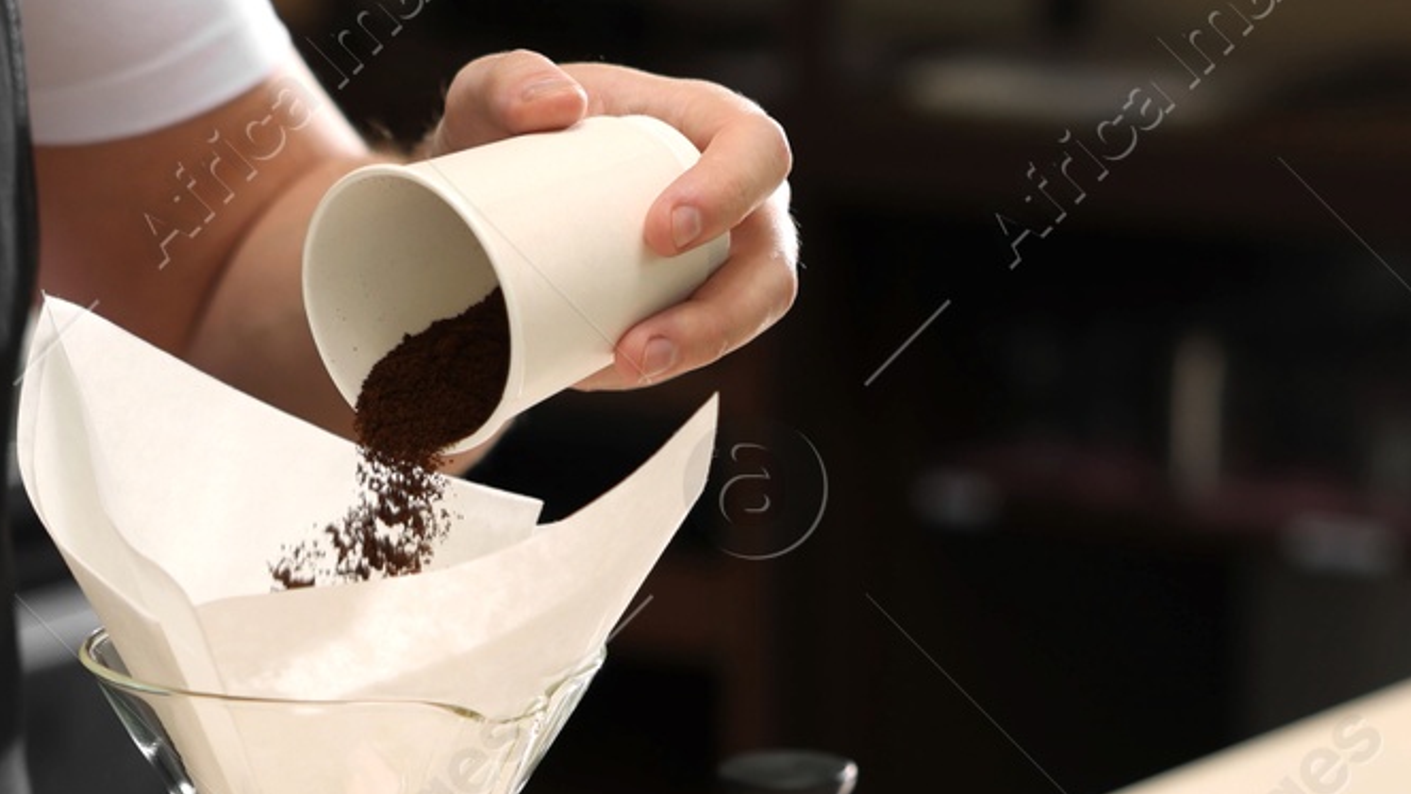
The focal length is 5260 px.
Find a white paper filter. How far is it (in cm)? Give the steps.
Pixel: (226, 629)
Edge pixels: (22, 458), (552, 682)
Size in pixels = √((552 - 22)² + (682 - 458)²) = 575 px
Real size ≈ 15.0 cm
Distance = focal length · real size / size in pixels = 5260 · 15.0 / 575 = 137.2 cm
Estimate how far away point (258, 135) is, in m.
1.887
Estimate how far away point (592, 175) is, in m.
1.478
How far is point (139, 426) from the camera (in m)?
1.460
